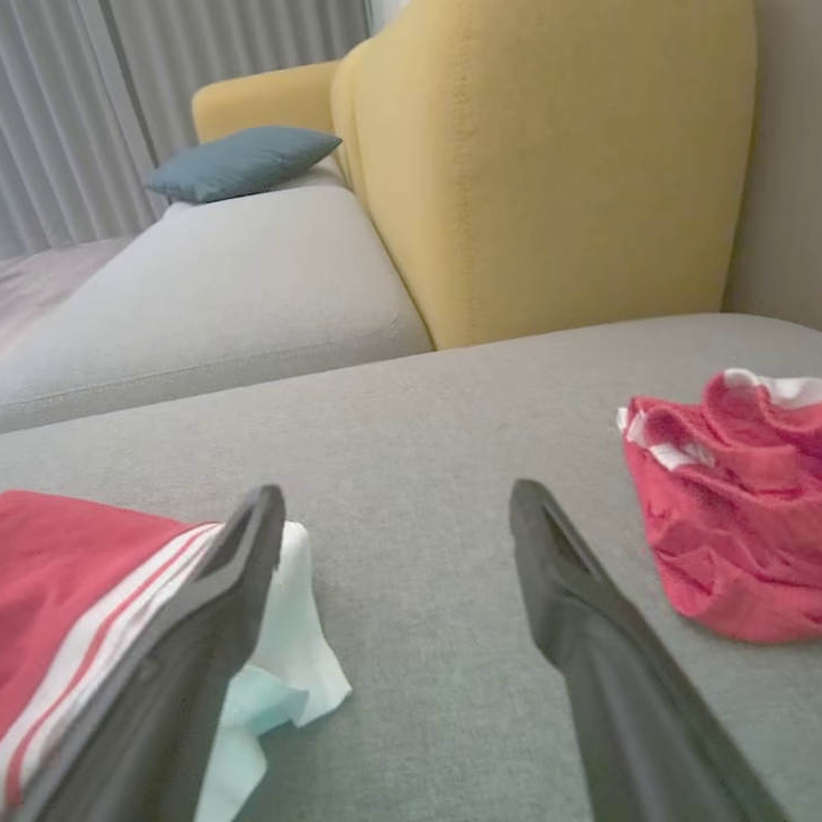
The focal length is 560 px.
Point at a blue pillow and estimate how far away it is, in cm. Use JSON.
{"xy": [234, 167], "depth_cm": 157.6}
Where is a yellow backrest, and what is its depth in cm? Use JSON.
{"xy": [544, 118], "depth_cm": 49.0}
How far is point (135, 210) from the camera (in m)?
3.482
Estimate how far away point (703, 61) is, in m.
0.480
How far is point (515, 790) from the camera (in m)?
0.182
